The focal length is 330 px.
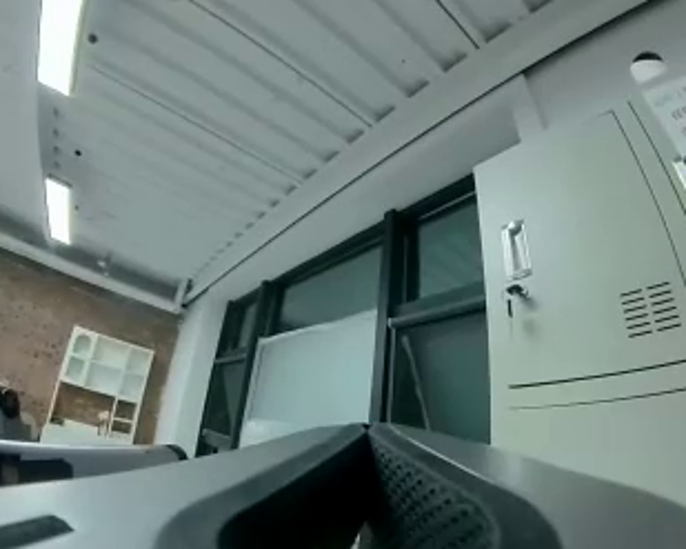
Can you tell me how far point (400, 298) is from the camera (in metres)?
1.79

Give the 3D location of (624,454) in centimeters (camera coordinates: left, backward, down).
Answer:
(-32.1, -28.6, 21.4)

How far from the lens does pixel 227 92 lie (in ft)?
5.61

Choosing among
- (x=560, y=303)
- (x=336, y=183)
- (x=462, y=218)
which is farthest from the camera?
(x=336, y=183)

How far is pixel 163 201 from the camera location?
275.5 centimetres

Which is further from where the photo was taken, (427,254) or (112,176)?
(112,176)

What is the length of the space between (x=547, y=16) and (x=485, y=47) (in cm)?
31.5

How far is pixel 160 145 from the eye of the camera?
2.13 m

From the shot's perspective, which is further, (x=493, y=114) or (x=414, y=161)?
(x=414, y=161)

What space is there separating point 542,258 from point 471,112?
117.0 centimetres

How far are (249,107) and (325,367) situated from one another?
1.67m

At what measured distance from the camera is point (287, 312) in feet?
10.06

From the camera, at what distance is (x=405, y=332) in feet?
5.51

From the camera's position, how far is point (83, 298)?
12.453ft

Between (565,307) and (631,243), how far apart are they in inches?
5.08

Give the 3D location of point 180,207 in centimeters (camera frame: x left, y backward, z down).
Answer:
(144.7, -282.6, -58.1)

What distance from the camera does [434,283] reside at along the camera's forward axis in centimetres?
181.1

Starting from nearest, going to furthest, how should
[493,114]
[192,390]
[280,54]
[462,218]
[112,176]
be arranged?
1. [493,114]
2. [280,54]
3. [462,218]
4. [112,176]
5. [192,390]

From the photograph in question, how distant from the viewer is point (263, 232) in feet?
9.01

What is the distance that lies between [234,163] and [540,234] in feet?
7.17

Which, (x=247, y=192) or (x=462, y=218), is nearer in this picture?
(x=462, y=218)

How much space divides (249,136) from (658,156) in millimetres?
2083

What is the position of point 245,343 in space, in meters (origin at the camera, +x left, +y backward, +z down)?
(1.021, -3.424, 0.717)
